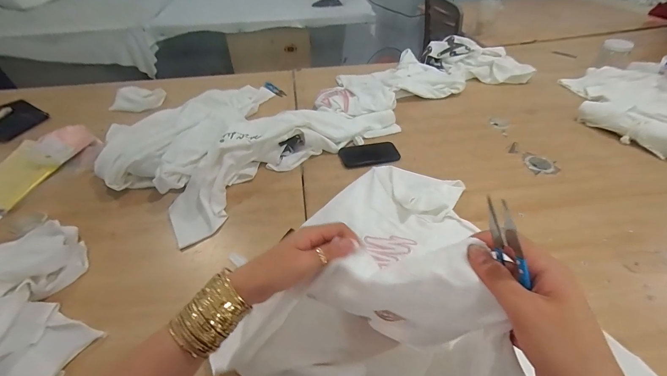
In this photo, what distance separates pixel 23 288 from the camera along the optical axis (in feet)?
1.564

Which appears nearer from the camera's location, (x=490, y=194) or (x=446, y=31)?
(x=490, y=194)

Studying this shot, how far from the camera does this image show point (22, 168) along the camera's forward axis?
2.708 feet

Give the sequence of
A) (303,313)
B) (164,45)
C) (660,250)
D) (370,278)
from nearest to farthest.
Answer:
(370,278) < (303,313) < (660,250) < (164,45)

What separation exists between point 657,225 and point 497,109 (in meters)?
0.479

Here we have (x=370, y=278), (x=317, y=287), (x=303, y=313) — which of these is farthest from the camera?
(x=303, y=313)

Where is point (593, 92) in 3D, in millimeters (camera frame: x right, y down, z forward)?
(870, -318, 978)

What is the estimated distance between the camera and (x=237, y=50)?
6.189 feet

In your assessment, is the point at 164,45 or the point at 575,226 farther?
the point at 164,45

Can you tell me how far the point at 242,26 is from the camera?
176.9 cm

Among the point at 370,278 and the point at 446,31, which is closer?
the point at 370,278

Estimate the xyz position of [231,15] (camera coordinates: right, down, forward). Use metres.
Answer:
(-0.607, -1.028, 1.744)

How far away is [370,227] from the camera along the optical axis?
59.4 cm

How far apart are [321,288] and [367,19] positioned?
69.71 inches

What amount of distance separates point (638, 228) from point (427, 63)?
81.5cm

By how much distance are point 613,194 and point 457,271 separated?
70.3 cm

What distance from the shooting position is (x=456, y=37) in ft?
3.605

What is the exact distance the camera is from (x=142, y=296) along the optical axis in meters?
0.536

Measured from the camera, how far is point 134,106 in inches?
39.05

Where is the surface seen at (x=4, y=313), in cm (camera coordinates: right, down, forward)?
(-50.6, 19.2, 44.8)

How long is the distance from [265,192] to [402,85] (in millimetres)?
575

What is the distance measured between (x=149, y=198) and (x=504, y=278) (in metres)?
0.737

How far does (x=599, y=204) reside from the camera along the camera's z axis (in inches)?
25.49
